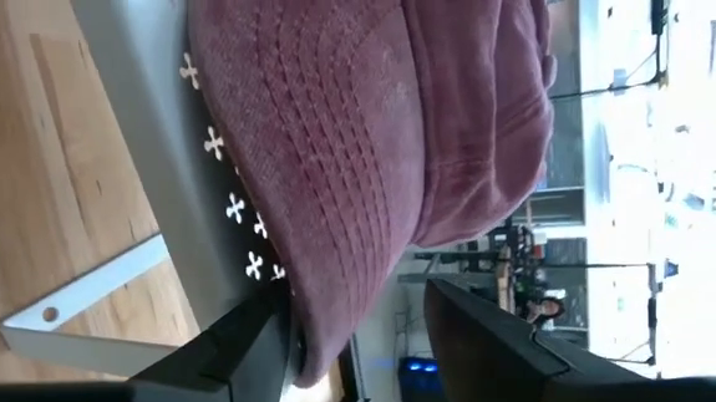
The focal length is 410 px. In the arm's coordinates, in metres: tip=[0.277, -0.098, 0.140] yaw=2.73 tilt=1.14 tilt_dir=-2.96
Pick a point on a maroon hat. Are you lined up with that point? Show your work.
Maroon hat: pixel (376, 95)
Where the gripper would land if lowered straight down: (344, 294)
Error right in the picture ~ -0.003 m
Error up in the picture ~ 0.055 m
Picture right, in the arm's axes = (cos(yaw), sin(yaw)) = (cos(2.73), sin(2.73)) = (-0.916, 0.400)
Picture up, in the arm's axes = (-sin(yaw), cos(yaw)) = (-0.400, -0.916)
Move = error right * picture right + error up * picture up = -0.003 * (-0.916, 0.400) + 0.055 * (-0.400, -0.916) = (-0.019, -0.052) m
Goal = tip + move = (0.277, -0.098) + (-0.019, -0.052) = (0.258, -0.150) m
Length of the move = sqrt((-0.019)**2 + (-0.052)**2) = 0.055 m
Lined up (within 0.02 m)? 0.055 >= 0.02, so no
